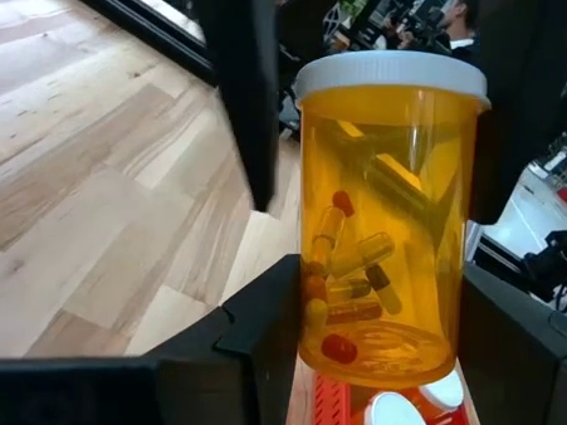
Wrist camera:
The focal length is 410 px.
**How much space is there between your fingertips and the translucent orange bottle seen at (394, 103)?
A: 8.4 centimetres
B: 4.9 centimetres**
B

